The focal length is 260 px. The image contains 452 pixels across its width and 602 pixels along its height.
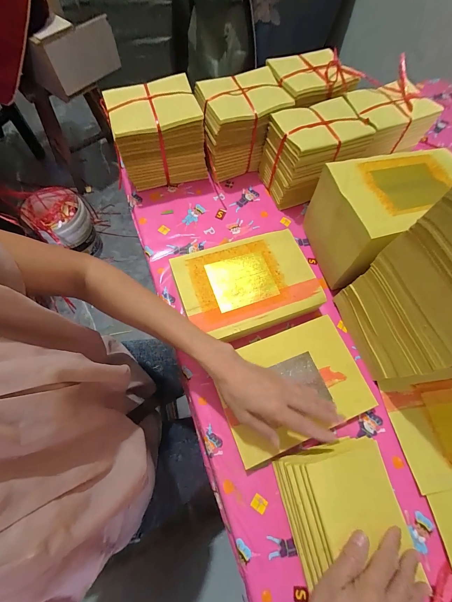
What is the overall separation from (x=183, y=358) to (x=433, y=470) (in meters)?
0.415

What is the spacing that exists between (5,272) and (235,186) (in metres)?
0.480

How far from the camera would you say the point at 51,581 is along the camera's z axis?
0.621 ft

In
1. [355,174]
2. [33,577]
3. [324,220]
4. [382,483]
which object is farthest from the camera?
[324,220]

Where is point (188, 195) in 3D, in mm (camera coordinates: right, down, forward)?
(-84, -235, 578)

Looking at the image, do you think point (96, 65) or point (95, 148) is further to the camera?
point (95, 148)

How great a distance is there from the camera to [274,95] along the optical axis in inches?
21.05

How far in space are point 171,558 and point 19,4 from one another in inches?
77.81

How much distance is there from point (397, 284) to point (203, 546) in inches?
42.89

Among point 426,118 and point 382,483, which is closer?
point 382,483

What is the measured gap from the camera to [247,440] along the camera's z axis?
37.8cm

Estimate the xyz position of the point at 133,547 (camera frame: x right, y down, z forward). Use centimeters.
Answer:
(-32.1, 86.1, 90.8)

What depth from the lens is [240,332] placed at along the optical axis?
0.420 m

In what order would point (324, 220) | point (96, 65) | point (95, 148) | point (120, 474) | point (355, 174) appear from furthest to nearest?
point (95, 148), point (96, 65), point (324, 220), point (355, 174), point (120, 474)

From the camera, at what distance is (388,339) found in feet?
1.266

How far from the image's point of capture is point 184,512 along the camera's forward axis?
999 millimetres

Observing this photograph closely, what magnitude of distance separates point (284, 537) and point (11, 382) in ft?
1.277

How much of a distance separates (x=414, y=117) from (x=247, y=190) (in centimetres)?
33.5

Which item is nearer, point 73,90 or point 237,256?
point 237,256

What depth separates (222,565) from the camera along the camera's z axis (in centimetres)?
73.3

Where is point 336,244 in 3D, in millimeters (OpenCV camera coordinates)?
(193, -99, 455)

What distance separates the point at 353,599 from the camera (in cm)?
25.1

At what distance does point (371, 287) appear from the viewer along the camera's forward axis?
0.391 m
